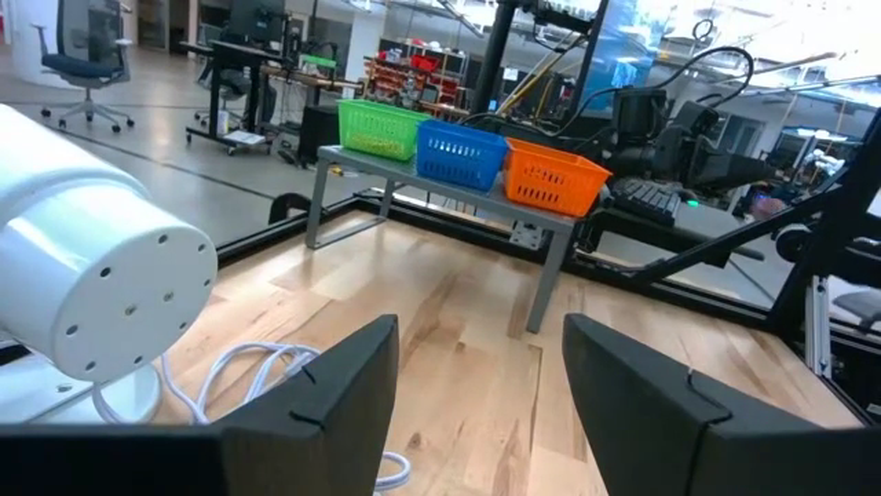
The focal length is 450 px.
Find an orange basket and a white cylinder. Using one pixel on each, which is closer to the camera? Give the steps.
Orange basket: pixel (555, 181), depth ≈ 50.2 cm
White cylinder: pixel (108, 267), depth ≈ 20.0 cm
Depths: 20.0 < 50.2
Closer: white cylinder
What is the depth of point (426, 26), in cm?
415.7
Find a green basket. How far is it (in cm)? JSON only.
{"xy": [377, 126], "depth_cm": 56.4}
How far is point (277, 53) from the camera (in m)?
3.974
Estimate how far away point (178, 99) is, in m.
4.805
